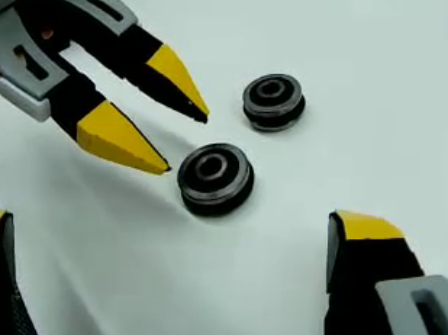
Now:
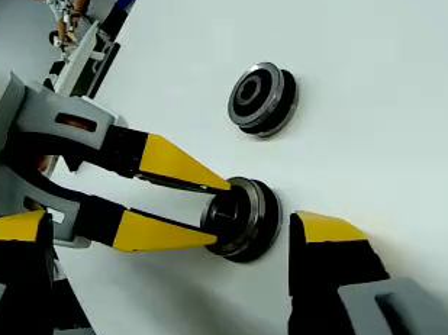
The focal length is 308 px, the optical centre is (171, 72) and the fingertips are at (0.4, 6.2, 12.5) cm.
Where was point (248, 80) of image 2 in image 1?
[274, 81]
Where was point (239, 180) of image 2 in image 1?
[238, 151]
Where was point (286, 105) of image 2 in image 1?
[291, 117]
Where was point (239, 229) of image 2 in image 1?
[214, 186]
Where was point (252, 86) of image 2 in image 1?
[276, 87]
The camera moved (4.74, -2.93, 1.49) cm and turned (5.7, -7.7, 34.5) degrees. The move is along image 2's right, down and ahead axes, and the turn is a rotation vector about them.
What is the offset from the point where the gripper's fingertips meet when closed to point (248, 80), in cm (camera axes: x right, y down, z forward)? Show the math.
Match in image 1: (274, 81)
Lens distortion: small
With the camera's turn undone = (274, 81) rotated by (-5.7, 7.7, -34.5) degrees = (315, 35)
Shift in x = 315 - 248 = 67 px
Pixels from centre = 315 - 171 = 144 px
Depth = (focal length * move right - pixels from centre * move ahead) / shift = (308 * 4.74 - 144 * 1.49) / 67 = (1459.92 - 214.56) / 67 = 1245.36 / 67 = 18.6 cm
Right of the camera: about 4.8 cm
Down from the camera: about 0.5 cm
Offset = (right, down, depth) - fingertips = (4.8, 0.5, 18.6) - (0.4, 6.2, 12.5) = (4.4, -5.7, 6.1) cm
Between the fingers? no
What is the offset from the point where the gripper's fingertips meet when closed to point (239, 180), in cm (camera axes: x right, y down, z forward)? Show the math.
Match in image 1: (238, 151)
Lens distortion: small
With the camera's turn undone = (238, 151) rotated by (-5.7, 7.7, -34.5) degrees = (328, 118)
Shift in x = 328 - 239 = 89 px
Pixels from centre = 328 - 171 = 157 px
Depth = (focal length * move right - pixels from centre * move ahead) / shift = (308 * 4.74 - 157 * 1.49) / 89 = (1459.92 - 233.93) / 89 = 1225.99 / 89 = 13.8 cm
Right of the camera: about 3.3 cm
Down from the camera: about 5.1 cm
Offset = (right, down, depth) - fingertips = (3.3, 5.1, 13.8) - (0.4, 6.2, 12.5) = (2.9, -1.1, 1.3) cm
Between the fingers? maybe
